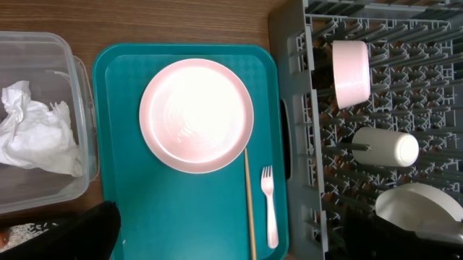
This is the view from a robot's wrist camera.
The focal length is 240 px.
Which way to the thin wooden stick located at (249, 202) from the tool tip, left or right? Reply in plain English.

It's right for the thin wooden stick located at (249, 202).

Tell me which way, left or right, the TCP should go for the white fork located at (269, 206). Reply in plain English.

Right, I think.

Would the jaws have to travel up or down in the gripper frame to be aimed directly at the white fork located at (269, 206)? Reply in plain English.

To aim directly at the white fork located at (269, 206), the end effector must shift, in its own frame, down.

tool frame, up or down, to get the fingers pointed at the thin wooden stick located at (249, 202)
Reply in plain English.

In the gripper frame, the vertical direction toward the thin wooden stick located at (249, 202) is down.

